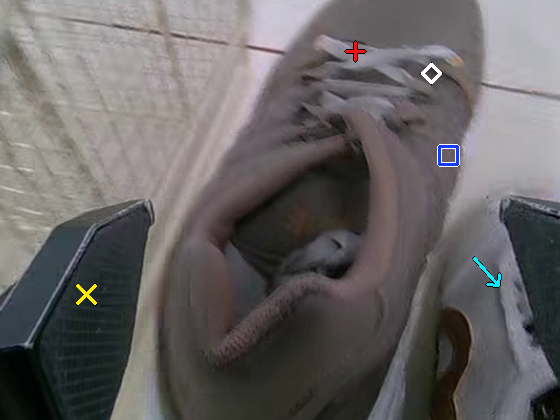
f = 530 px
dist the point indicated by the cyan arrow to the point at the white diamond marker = 3.1 inches
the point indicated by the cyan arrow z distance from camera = 5.8 inches
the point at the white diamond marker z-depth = 7.3 inches
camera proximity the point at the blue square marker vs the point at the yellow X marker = The point at the yellow X marker
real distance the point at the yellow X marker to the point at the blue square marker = 5.0 inches
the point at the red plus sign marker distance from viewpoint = 7.6 inches
